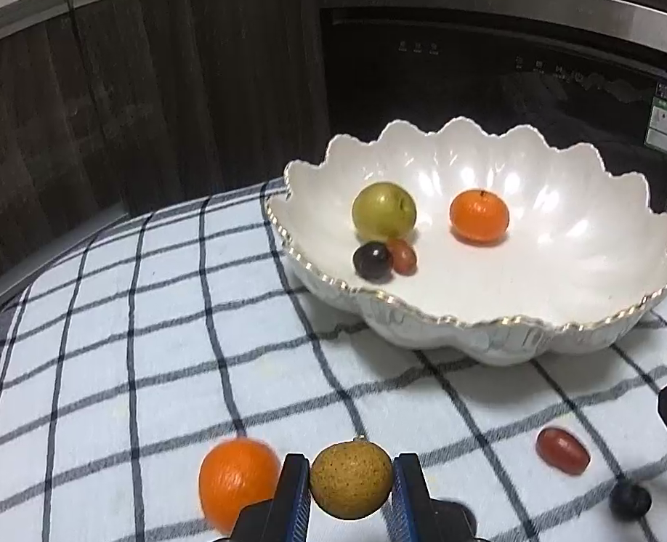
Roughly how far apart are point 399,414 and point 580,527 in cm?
11.3

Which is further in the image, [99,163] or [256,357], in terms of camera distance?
[99,163]

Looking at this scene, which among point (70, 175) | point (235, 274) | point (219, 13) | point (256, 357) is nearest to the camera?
point (256, 357)

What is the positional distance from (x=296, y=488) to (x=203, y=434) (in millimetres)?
150

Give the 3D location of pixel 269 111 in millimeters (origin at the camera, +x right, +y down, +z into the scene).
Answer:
(-116, -292, 769)

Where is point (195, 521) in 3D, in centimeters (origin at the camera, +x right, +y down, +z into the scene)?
(-6.9, 11.8, 18.4)

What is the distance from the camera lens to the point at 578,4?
409 millimetres

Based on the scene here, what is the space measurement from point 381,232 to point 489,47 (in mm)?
390

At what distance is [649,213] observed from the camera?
0.27m

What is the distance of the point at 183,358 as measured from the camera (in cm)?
27.7

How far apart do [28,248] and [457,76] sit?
65.5 centimetres

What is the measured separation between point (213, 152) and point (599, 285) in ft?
2.04

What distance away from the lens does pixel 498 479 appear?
188 millimetres

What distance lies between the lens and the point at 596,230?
319mm

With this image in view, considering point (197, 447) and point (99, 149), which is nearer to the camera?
point (197, 447)

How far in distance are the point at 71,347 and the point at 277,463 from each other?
21.0 cm

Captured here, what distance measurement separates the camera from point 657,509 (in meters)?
0.15

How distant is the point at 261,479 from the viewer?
0.550 ft

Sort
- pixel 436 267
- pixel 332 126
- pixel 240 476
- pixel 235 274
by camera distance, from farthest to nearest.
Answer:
1. pixel 332 126
2. pixel 235 274
3. pixel 436 267
4. pixel 240 476

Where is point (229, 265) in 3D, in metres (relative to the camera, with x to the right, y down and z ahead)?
(-0.084, -0.006, 0.357)

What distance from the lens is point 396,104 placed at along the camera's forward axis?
69.9cm

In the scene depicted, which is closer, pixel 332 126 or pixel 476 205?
pixel 476 205

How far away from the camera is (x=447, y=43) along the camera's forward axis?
0.58 m
